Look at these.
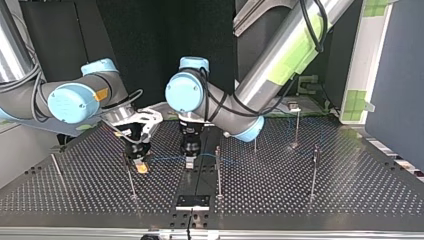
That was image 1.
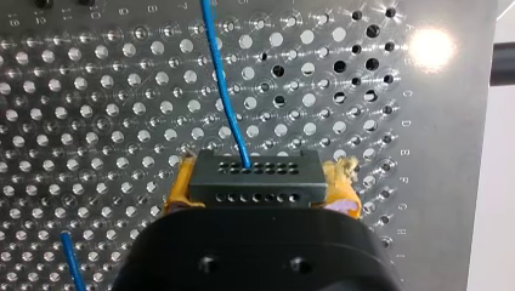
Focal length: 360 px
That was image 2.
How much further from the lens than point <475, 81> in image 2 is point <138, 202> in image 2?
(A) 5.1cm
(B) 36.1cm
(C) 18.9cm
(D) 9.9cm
A
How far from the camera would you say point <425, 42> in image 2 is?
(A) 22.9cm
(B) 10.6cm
A
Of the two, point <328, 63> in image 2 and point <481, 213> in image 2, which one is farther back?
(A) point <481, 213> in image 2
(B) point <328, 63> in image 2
A
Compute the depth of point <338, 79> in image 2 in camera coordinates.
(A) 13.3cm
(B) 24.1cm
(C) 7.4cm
B
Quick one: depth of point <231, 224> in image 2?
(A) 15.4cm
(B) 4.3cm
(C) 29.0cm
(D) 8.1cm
D
